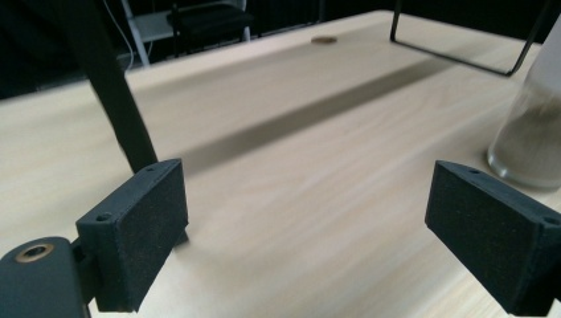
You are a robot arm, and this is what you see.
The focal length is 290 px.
how far away is pixel x=233, y=115 from the camera in this shot
(Unit: centimeters) Leave out the unit.
26

How far is it from pixel x=180, y=276 over to pixel x=402, y=166 in centimeters? Leave out the unit.
16

Pixel x=188, y=111 to pixel x=233, y=115, how far in centimeters? Leave out the unit.
5

Where along the depth axis is pixel x=188, y=111, counting from the camera in centimeters? Leave out the unit.
28

Which one is farther, camera-wise: pixel x=180, y=276 or pixel x=15, y=81?
pixel x=15, y=81

Please tell me the depth of pixel x=402, y=166 as seen from the camera. (Unit: centimeters) Leave out the unit.
20

Pixel x=209, y=232: less than 7 cm from camera? Write 1 for yes and 0 for no.
0

